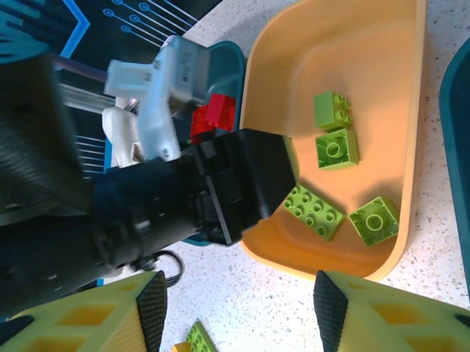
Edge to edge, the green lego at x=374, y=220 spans 1.4 inches.
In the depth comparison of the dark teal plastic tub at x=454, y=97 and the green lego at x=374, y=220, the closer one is the dark teal plastic tub.
